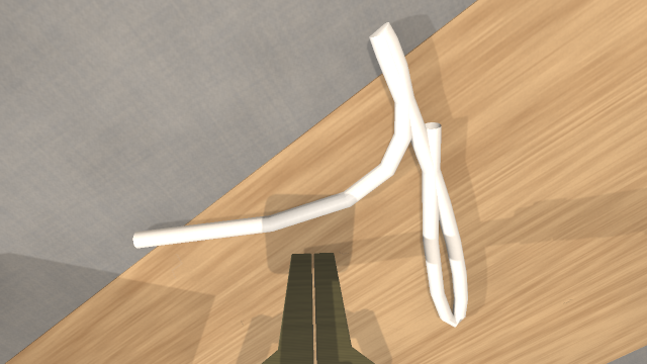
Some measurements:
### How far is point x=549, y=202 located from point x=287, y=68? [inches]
4.1 in

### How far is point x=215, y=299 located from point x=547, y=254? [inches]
5.2 in

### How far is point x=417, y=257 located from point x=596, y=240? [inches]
2.9 in

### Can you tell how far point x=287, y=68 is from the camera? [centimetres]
8.9 cm

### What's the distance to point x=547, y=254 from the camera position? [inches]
5.2 in

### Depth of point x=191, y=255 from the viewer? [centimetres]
11.5 cm

